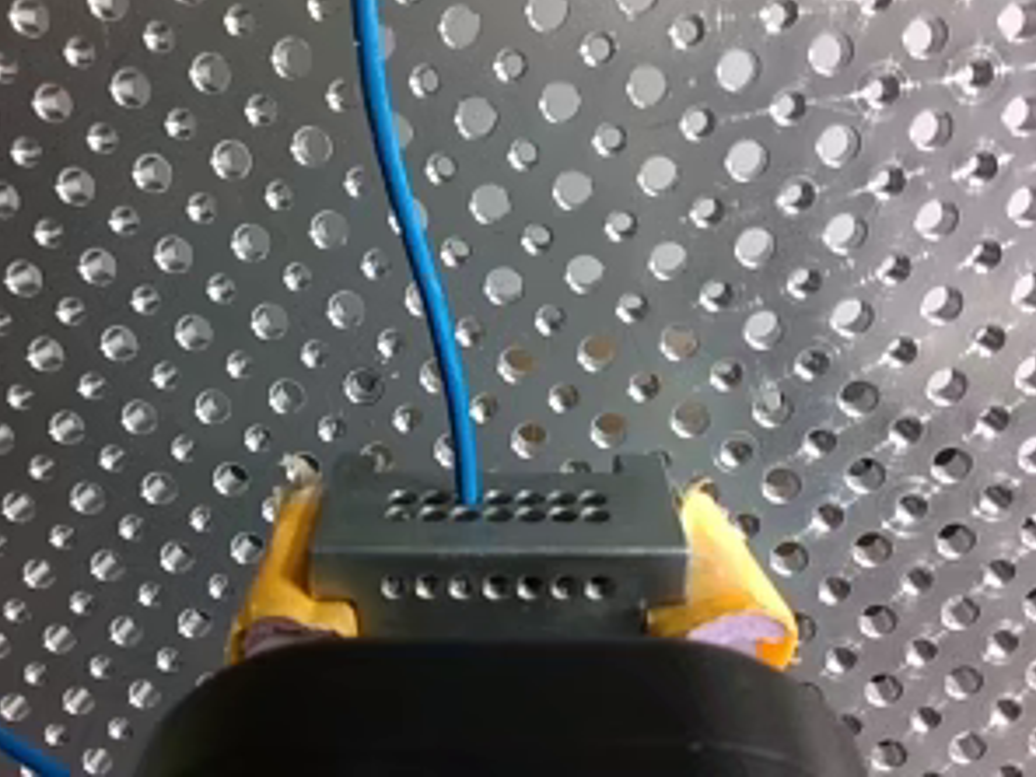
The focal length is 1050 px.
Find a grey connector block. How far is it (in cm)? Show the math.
Location: (551, 561)
Endpoints: (312, 551), (683, 546)
Size in pixels = √((683 − 312)² + (551 − 546)²) = 371 px
Actual size ≈ 4.0 cm
Depth = focal length × actual size / size in pixels = 1050 × 4.0 / 371 = 11.3 cm
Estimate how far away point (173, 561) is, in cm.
28.9
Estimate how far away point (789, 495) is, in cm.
26.6
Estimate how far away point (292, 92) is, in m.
0.248
